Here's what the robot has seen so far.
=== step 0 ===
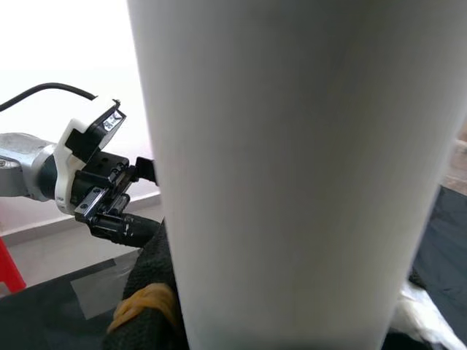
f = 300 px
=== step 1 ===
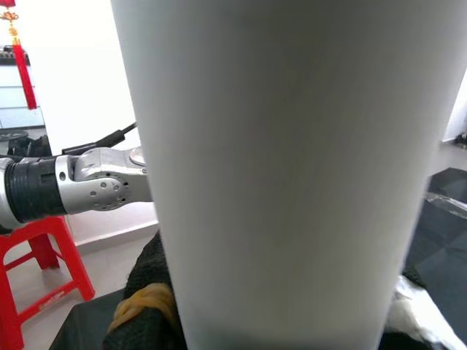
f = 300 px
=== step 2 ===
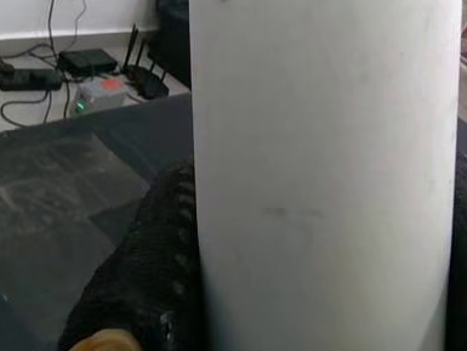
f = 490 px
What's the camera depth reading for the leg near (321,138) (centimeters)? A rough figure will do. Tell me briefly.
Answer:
5 centimeters, roughly.
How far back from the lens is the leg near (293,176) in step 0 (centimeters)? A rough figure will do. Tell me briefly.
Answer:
Close to 5 centimeters.
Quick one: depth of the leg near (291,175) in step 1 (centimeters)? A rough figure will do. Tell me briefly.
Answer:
The camera is 5 centimeters from the leg near (291,175) in step 1.
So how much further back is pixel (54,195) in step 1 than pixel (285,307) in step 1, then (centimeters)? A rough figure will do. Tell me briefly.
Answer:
About 19 centimeters.
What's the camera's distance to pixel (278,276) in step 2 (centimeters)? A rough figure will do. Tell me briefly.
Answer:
That's 6 centimeters.
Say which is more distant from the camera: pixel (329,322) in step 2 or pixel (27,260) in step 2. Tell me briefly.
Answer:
Pixel (27,260) in step 2 is the more distant one.
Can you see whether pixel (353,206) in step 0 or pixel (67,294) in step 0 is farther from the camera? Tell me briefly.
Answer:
Pixel (67,294) in step 0 is further.
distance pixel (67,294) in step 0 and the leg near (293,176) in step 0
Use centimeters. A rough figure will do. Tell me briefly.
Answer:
Roughly 34 centimeters in a straight line.
